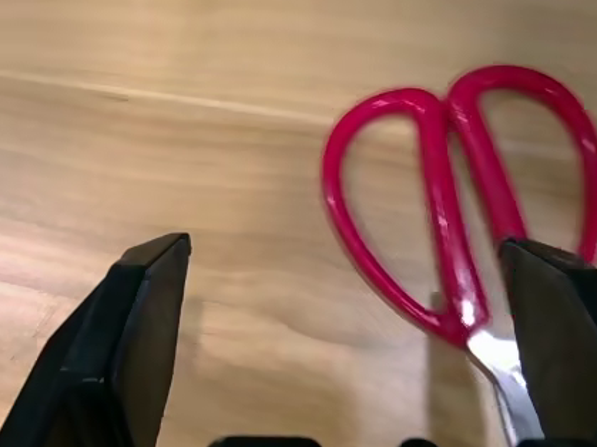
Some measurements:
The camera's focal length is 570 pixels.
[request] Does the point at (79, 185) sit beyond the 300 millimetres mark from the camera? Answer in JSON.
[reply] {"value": false}
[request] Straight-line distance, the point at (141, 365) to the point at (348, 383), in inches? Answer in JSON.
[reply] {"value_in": 3.2}
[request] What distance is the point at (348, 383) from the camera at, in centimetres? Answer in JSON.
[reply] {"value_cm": 15.9}
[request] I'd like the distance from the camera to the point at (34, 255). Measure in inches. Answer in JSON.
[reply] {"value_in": 7.3}
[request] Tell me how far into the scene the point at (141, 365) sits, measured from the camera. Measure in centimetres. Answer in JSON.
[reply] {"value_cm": 9.1}
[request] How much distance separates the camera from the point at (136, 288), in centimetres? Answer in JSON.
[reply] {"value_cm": 9.5}
